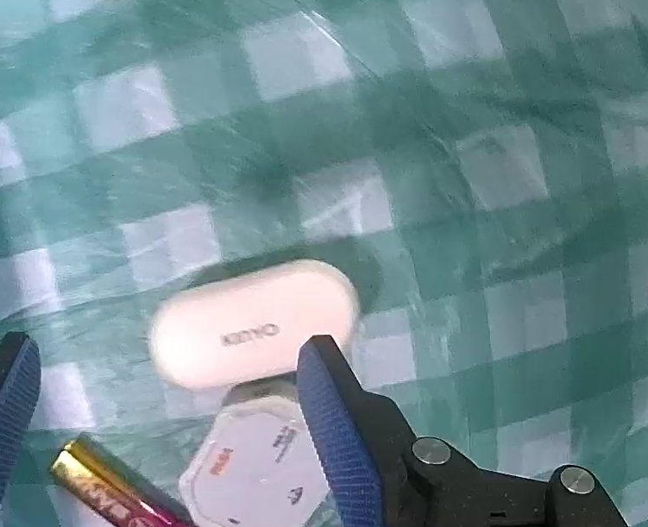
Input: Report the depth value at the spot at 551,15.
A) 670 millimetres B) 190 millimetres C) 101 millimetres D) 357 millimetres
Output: B) 190 millimetres
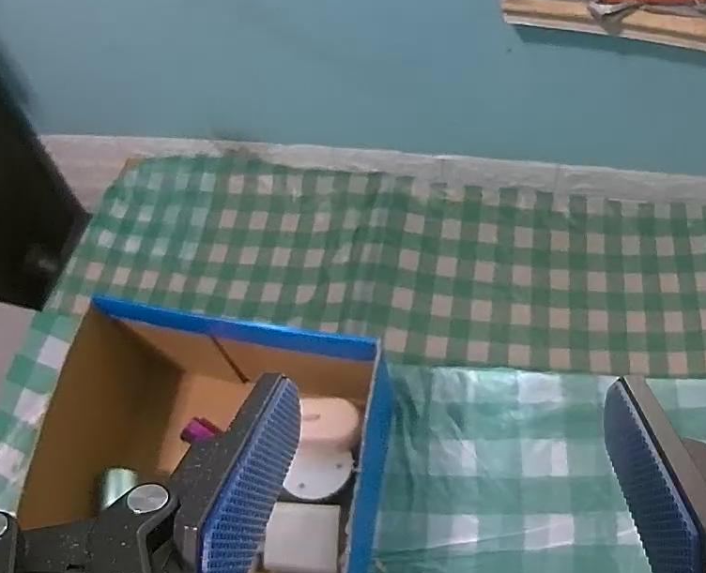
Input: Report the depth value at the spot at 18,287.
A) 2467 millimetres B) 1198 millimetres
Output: B) 1198 millimetres
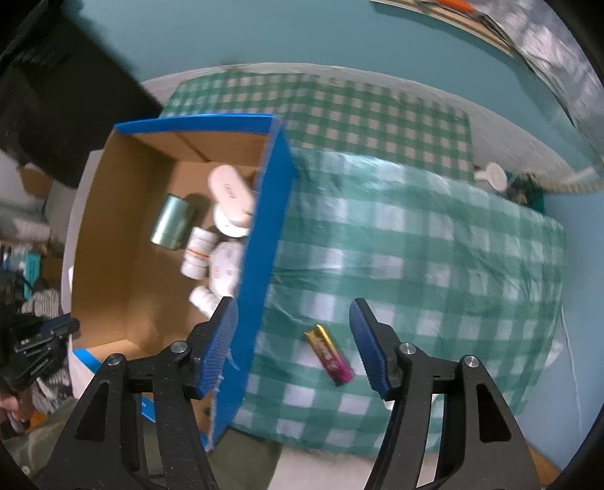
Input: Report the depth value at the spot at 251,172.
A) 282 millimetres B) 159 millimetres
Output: A) 282 millimetres
